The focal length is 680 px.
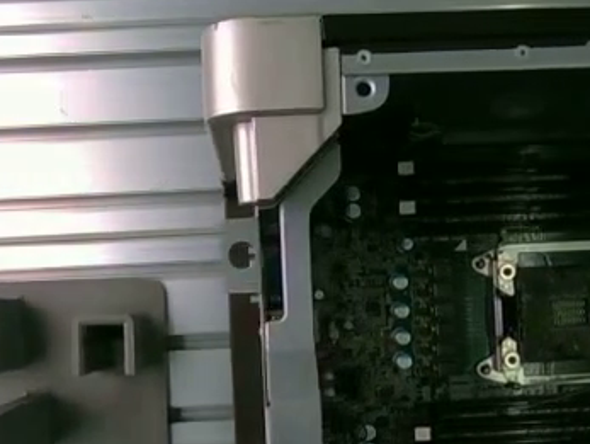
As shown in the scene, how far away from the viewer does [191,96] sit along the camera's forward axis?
15.03 inches

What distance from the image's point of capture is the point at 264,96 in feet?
0.69

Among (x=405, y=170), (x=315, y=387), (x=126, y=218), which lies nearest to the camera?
(x=315, y=387)

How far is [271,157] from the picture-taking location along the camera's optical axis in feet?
0.69

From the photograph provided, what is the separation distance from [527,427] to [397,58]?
22.8cm

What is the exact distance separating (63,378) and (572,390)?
273 mm

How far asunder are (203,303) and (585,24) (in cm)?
23.2

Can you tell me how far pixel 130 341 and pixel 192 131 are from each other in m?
0.12

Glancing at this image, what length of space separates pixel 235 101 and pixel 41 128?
206 mm

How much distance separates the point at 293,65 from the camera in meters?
0.21

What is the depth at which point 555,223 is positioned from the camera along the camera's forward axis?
1.195 ft

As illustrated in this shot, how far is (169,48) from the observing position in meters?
0.38

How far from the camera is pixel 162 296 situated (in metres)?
0.36

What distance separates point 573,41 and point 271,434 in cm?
15.4

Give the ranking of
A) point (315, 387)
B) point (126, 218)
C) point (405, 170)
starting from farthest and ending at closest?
1. point (126, 218)
2. point (405, 170)
3. point (315, 387)

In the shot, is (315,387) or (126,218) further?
(126,218)

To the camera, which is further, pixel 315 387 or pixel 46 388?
pixel 46 388

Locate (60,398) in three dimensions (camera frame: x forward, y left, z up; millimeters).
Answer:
(354, 127, -96)

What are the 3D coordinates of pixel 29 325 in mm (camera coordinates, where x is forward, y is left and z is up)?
(358, 145, -56)

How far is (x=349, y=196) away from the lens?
35.6 cm

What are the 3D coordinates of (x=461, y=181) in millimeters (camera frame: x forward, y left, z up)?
(364, -88, 21)

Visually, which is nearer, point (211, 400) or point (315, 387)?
point (315, 387)

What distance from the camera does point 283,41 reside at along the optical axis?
0.695 feet
